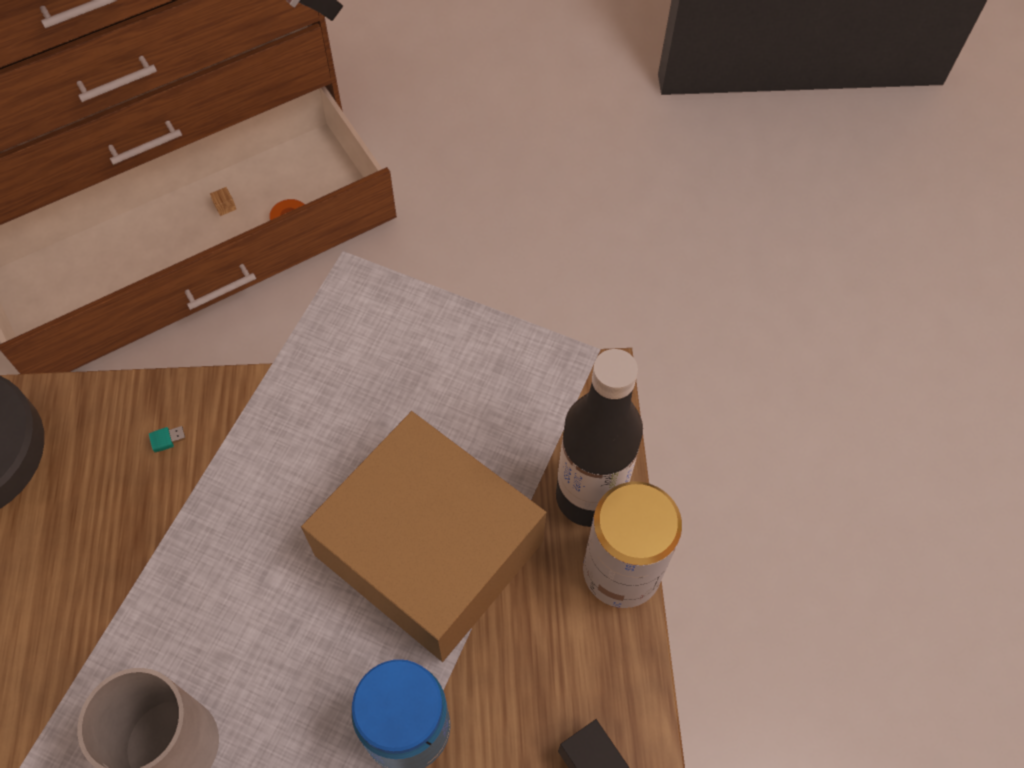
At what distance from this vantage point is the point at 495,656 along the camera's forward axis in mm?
856

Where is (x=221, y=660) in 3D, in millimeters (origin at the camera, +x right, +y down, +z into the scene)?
(-235, 223, 851)

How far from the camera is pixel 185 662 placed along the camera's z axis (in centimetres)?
85.0

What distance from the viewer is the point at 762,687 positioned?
61.61 inches

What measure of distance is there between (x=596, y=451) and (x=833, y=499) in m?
1.043

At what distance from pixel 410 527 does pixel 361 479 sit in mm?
58

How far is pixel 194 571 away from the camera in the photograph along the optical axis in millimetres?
885

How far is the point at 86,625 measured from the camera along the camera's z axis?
0.864m

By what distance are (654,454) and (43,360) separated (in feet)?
3.333

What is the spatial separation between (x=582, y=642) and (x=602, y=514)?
13.9 cm

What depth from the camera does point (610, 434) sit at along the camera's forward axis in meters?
0.766

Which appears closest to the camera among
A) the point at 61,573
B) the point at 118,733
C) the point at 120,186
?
the point at 118,733

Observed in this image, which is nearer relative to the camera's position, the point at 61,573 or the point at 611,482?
the point at 611,482

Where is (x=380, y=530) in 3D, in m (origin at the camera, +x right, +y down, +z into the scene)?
(-0.103, 0.115, 0.827)

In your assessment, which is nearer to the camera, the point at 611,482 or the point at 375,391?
the point at 611,482

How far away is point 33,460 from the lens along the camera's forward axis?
0.915 meters

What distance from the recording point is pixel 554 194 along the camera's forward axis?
78.25 inches
